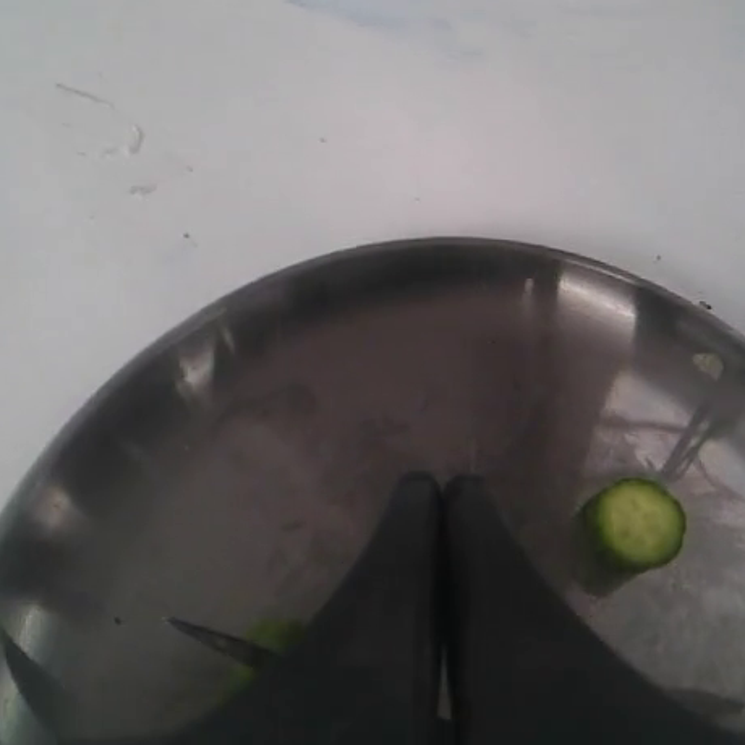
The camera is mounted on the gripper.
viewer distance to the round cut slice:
0.21 m
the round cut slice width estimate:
0.03 m
